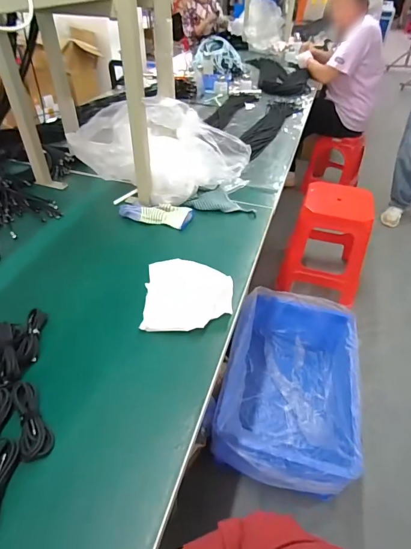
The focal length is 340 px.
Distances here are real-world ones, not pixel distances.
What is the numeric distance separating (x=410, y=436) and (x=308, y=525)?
0.52 m

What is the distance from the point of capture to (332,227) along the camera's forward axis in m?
1.55

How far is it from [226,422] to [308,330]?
2.030 ft

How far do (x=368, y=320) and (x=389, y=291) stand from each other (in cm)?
18.7

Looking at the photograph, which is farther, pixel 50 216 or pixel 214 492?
pixel 214 492

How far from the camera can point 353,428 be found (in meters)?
1.01

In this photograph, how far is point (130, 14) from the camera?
63.9 centimetres

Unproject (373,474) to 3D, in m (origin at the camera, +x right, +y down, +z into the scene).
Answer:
(0.628, 0.745, 1.260)

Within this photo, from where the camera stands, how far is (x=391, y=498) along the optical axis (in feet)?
3.93

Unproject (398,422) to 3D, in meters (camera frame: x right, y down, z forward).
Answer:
(0.758, 0.578, 1.321)

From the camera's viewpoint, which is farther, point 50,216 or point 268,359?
point 268,359

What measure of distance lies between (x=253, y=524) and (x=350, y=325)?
1055 millimetres

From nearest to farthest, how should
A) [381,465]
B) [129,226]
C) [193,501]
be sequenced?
[129,226]
[193,501]
[381,465]

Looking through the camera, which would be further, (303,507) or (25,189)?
(303,507)

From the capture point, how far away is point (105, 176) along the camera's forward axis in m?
0.92

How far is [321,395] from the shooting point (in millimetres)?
1332

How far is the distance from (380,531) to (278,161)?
1305 millimetres

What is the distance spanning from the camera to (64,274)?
2.335 ft

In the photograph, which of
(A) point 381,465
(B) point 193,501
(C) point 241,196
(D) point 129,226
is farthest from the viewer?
(A) point 381,465

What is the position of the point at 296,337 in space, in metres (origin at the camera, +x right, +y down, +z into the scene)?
(0.405, 0.279, 1.499)

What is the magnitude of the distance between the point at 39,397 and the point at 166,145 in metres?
0.64

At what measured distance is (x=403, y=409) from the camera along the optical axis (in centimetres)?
134.2

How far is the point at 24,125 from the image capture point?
873mm
